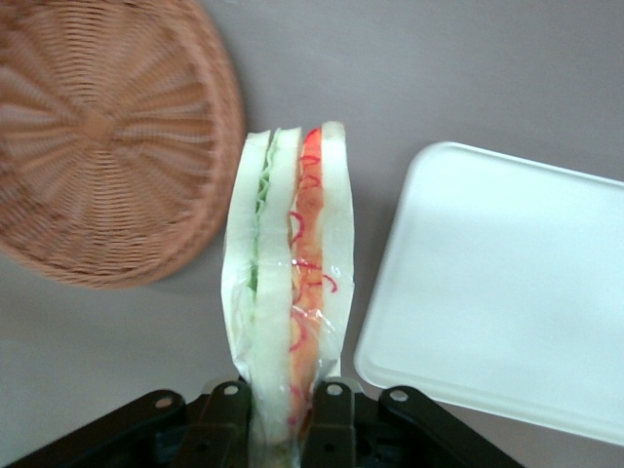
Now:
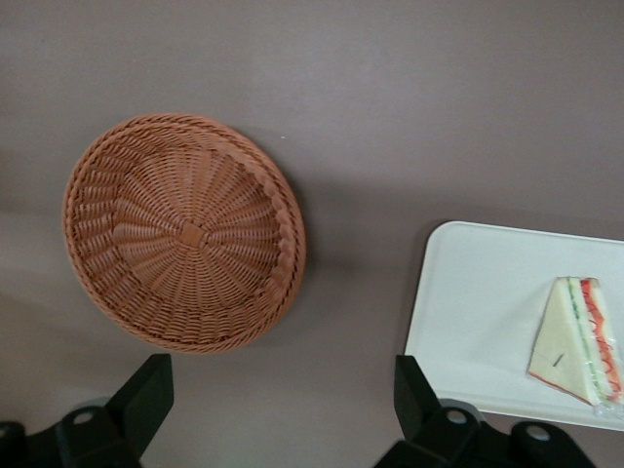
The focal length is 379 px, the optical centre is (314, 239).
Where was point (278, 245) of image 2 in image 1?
[207, 153]
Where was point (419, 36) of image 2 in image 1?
out of view
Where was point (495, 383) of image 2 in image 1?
[480, 369]
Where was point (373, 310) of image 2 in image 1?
hidden
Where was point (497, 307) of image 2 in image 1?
[494, 269]
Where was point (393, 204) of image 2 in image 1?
[371, 111]
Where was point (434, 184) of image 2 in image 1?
[429, 87]
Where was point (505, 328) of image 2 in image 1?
[501, 297]
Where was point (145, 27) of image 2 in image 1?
out of view
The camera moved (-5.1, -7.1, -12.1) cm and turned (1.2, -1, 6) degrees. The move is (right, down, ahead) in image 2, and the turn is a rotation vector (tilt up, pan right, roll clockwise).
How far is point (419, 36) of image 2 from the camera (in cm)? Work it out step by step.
Same point in image 1: out of view, so can't triangulate
Estimated depth ≈ 41.1 cm
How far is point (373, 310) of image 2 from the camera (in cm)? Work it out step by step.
Same point in image 1: hidden, so can't triangulate
Estimated depth ≈ 50.6 cm
